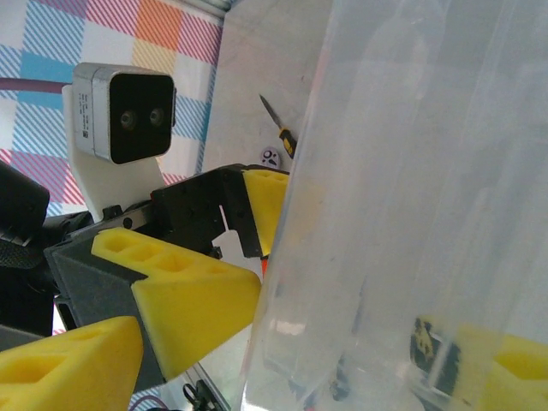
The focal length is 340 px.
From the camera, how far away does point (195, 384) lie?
2.076ft

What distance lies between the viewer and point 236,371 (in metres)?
0.522

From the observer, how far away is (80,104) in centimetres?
14.5

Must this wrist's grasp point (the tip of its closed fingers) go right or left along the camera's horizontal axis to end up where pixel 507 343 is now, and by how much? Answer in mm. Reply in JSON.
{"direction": "right", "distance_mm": 49}

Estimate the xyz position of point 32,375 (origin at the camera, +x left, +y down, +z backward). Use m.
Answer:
(0.051, 0.036, -0.071)

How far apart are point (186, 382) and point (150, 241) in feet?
2.195

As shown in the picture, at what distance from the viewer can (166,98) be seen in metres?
0.163

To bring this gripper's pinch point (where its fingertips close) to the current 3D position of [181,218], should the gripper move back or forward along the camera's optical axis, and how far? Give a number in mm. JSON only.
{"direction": "forward", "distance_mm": 95}

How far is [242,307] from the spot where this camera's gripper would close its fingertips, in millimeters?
16

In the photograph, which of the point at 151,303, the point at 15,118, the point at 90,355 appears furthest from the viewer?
the point at 15,118

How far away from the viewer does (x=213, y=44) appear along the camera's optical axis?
2.483 feet

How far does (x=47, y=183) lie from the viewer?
629 millimetres

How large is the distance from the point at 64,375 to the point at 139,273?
4.1cm

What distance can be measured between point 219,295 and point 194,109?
71.7 cm

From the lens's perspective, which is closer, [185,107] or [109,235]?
[109,235]

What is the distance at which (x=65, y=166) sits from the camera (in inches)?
25.23

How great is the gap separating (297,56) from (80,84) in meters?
0.387

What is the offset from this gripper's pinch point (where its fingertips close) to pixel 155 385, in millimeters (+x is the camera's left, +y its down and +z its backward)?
(37, 21, -11)

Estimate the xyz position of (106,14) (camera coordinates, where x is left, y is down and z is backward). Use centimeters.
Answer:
(31.2, -36.6, -63.7)

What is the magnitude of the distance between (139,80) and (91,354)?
0.118 metres

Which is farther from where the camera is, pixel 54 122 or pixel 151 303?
pixel 54 122

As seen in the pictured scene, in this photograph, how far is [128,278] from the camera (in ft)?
0.322

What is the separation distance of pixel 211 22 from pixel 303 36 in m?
0.374

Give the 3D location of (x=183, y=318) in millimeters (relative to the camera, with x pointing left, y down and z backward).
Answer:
(26, 33, -99)

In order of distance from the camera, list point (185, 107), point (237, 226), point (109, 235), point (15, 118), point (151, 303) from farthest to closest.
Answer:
point (185, 107)
point (15, 118)
point (237, 226)
point (109, 235)
point (151, 303)

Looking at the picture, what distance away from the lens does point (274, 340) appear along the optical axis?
0.330 feet

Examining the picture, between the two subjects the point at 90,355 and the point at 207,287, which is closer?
the point at 90,355
